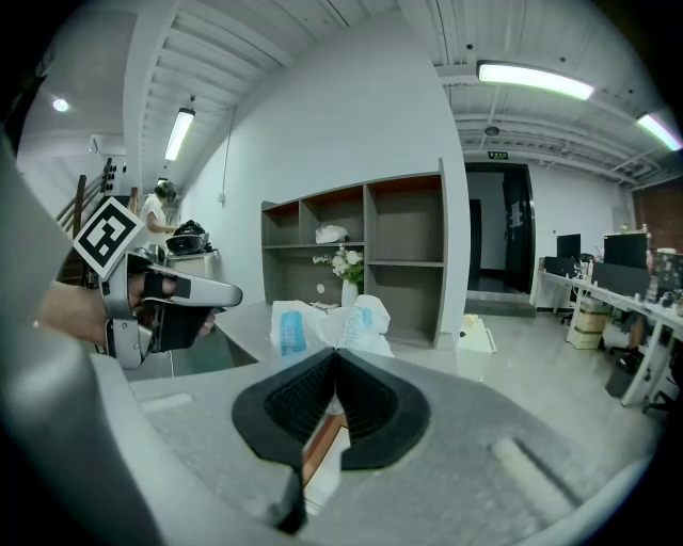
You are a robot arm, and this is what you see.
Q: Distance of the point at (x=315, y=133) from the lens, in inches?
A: 28.0 inches
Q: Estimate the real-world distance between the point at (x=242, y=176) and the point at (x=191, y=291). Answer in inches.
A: 57.8 inches
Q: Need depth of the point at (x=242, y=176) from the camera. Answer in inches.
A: 44.5 inches
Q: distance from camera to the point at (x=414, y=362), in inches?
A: 15.6 inches
